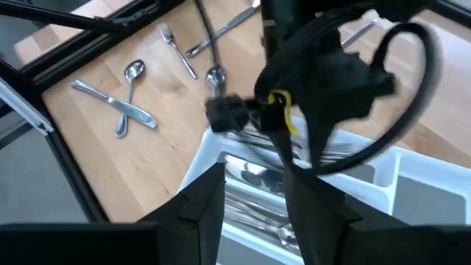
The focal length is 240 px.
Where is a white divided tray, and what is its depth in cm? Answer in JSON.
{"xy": [414, 186], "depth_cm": 34.3}
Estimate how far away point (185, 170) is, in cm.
39.8
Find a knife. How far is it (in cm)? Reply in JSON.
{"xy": [192, 52], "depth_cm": 50.1}
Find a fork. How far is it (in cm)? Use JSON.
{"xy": [169, 39], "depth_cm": 52.4}
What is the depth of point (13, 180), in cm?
126.3
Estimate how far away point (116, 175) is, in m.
0.409
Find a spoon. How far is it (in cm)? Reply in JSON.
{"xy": [216, 76], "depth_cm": 46.6}
